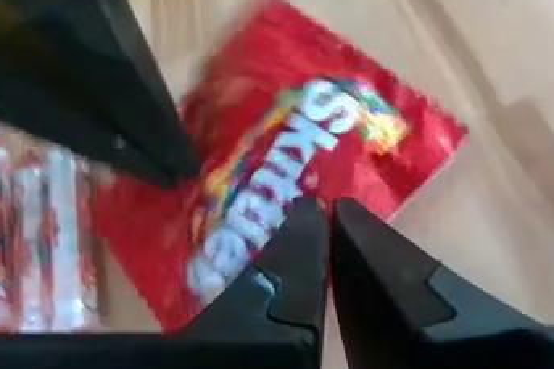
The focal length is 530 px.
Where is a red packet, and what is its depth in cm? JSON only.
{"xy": [310, 124], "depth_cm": 11.6}
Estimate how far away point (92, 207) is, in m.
0.15
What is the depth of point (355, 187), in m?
0.11
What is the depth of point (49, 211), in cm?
16.1
